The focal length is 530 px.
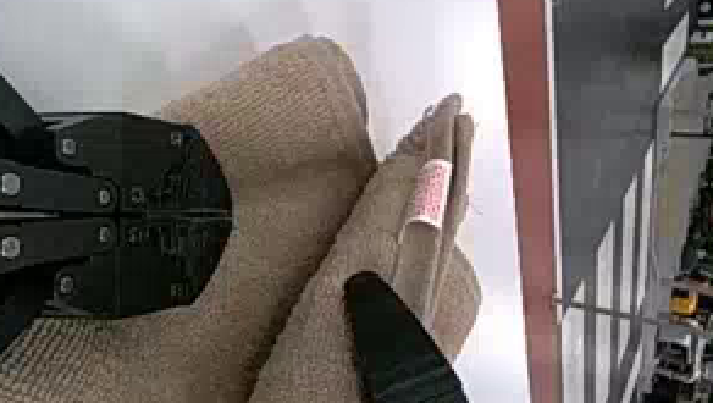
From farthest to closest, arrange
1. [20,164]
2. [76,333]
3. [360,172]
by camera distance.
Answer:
[360,172] → [76,333] → [20,164]

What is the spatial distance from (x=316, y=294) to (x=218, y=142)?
0.233ft

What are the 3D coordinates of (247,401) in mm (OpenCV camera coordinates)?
(-43, 80, 214)

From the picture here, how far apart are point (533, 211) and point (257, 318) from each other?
2.72 metres

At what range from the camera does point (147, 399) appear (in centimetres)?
19.7

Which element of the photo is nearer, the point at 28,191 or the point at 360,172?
the point at 28,191

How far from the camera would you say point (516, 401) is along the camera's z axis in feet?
1.82

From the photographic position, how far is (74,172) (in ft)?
0.53

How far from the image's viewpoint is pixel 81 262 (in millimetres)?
163

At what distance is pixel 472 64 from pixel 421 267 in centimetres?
21.8

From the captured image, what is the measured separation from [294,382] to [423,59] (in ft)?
0.74

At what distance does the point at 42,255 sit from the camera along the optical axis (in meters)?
0.15

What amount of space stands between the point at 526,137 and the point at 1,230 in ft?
8.52

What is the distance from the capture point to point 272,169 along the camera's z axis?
9.09 inches

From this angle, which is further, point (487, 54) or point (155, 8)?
point (487, 54)

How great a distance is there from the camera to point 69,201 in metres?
0.16

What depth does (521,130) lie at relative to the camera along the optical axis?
8.183 ft

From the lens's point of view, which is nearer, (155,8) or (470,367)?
(155,8)

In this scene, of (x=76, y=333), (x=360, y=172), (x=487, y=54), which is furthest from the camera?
(x=487, y=54)

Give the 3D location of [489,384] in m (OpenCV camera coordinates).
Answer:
(0.129, 0.177, 0.496)

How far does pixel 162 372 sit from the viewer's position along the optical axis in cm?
20.2

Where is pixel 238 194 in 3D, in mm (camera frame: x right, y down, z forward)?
(-49, -3, 229)

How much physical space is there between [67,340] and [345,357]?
9.5 cm
